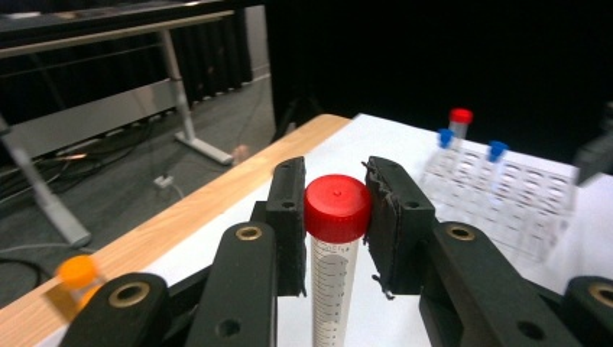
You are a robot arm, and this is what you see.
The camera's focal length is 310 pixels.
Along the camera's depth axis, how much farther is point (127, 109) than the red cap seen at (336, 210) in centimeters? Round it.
About 147 cm
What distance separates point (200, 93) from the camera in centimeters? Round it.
About 232 cm
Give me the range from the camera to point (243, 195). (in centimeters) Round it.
About 50 cm
